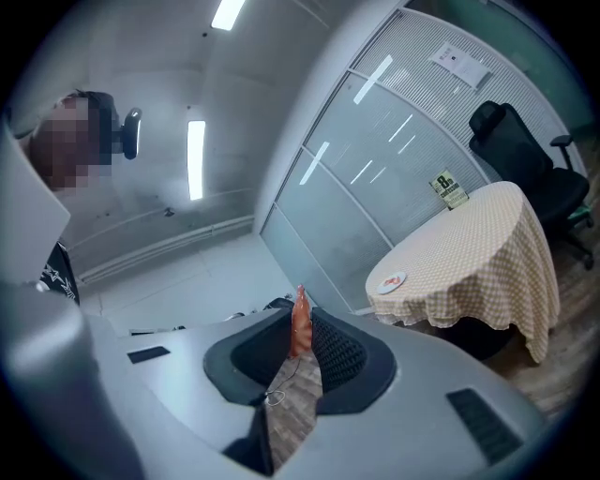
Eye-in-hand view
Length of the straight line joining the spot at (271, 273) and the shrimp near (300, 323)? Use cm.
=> 296
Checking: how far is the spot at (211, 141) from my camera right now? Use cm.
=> 190
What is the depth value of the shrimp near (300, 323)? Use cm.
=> 10
